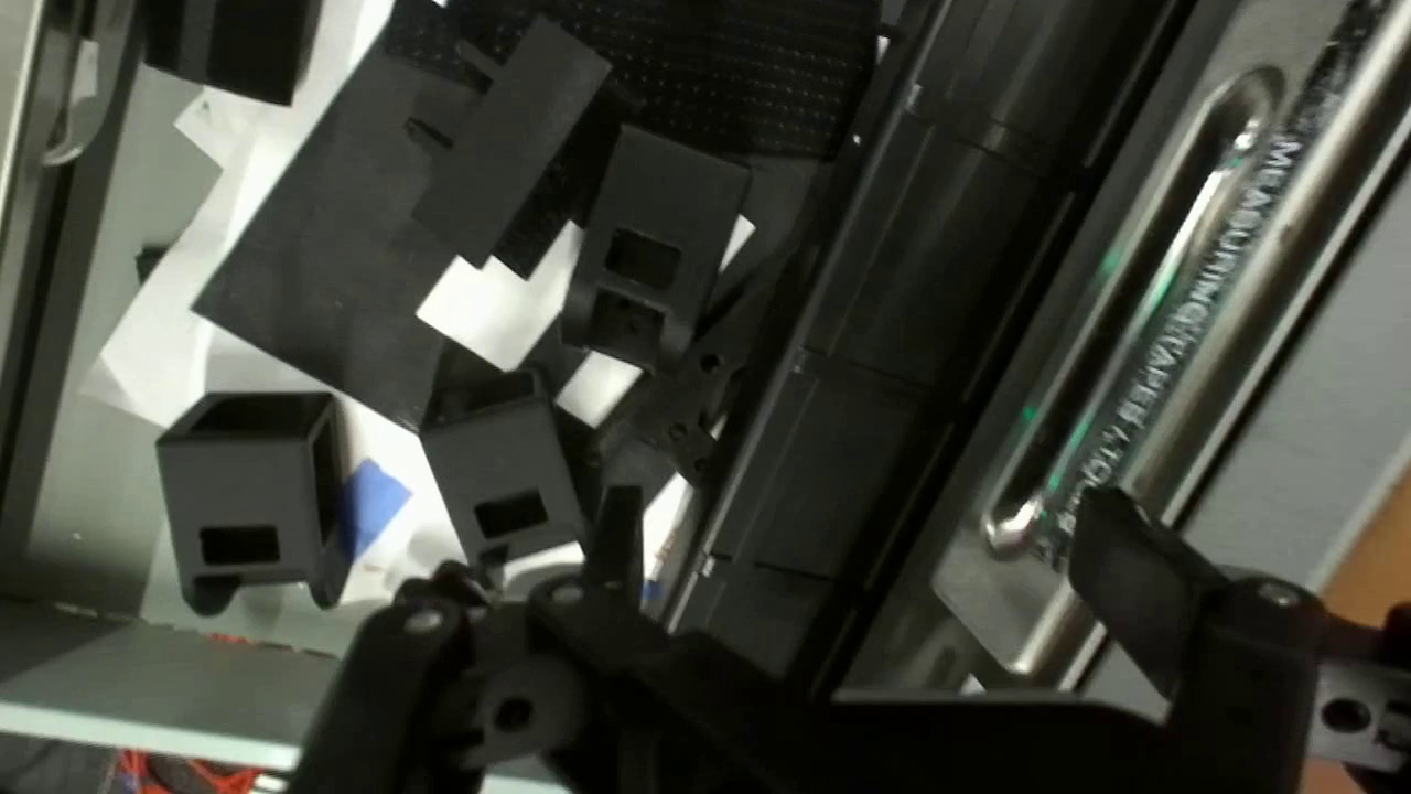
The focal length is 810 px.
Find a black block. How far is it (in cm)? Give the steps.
Position in the image: (674, 189)
Edges: (615, 356), (687, 148)
Span in the image = sqrt((687 - 615)^2 + (356 - 148)^2) = 220 px
Physical span ≈ 7.5 cm
Depth = focal length * physical span / span in the image = 810 * 7.5 / 220 = 27.6 cm
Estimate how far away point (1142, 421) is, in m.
0.221
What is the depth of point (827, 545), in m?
0.335
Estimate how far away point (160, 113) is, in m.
0.268
